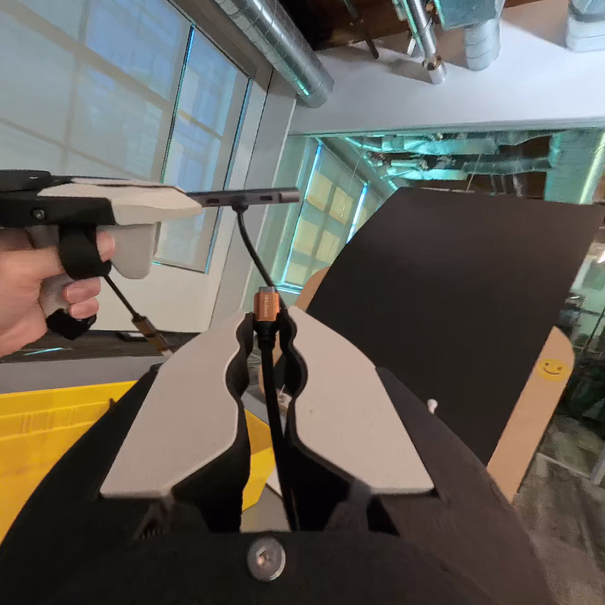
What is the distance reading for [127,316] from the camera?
2.955m

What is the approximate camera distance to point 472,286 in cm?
44.8

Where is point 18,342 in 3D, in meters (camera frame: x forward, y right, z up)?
(0.206, -0.200, -0.029)

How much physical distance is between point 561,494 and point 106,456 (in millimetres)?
3486

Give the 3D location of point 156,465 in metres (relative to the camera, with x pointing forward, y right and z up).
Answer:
(0.062, -0.031, -0.035)

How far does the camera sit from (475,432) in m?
0.355

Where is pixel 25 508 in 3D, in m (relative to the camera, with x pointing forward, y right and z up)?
(0.052, -0.052, -0.039)

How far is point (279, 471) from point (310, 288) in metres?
0.417

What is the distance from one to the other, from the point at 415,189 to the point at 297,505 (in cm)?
58.9

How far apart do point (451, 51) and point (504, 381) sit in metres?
3.248

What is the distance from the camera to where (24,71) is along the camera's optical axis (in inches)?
83.28

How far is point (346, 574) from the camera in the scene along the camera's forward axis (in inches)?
1.80

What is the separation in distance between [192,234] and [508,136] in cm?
309.3

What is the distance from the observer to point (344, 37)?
335.7cm

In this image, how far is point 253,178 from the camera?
143.82 inches

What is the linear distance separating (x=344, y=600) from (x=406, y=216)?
58.0cm

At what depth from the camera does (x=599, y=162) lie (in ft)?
11.842

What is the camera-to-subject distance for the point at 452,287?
0.456m
